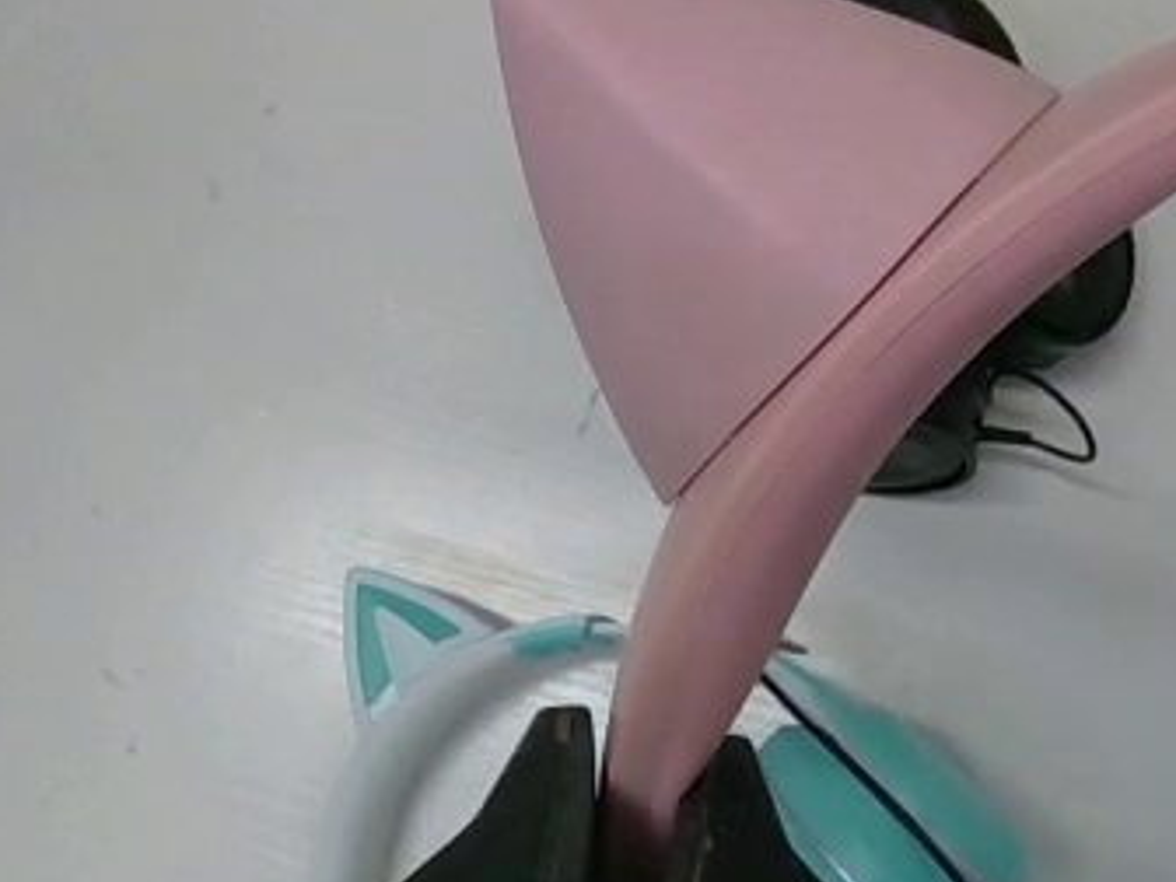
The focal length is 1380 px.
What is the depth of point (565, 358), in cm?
44.7
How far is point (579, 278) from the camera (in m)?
0.127
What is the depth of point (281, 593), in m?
0.450
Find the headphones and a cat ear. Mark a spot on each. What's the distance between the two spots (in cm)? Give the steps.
Headphones: at (803, 197), depth ≈ 11.2 cm
Cat ear: at (400, 621), depth ≈ 41.3 cm
Gap in the image plane ≈ 10.7 cm
Depth gap = 41.3 − 11.2 = 30.1 cm
Total distance = √(gap in the image plane² + depth gap²) = √(10.7² + 30.1²) = 31.9 cm
